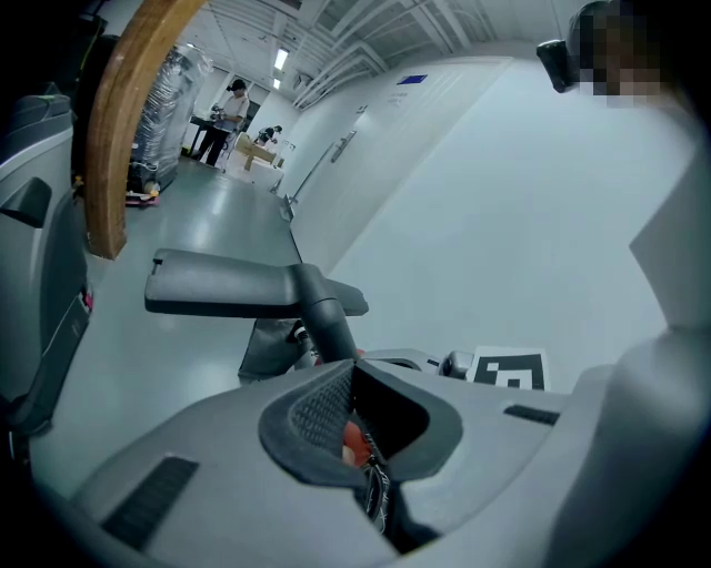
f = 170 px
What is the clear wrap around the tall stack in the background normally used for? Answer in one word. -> Packaging
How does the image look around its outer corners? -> Dark, with fisheye-style vignetting
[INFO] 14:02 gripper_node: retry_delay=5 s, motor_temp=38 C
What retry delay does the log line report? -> The log line reports a retry delay of 5 s.
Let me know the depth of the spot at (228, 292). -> approximately 104 millimeters
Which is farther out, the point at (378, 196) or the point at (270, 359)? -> the point at (378, 196)
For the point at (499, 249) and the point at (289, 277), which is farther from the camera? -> the point at (499, 249)
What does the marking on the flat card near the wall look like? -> It is a blocky black-and-white square pattern, like a printed marker.
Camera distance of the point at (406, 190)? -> approximately 752 millimeters
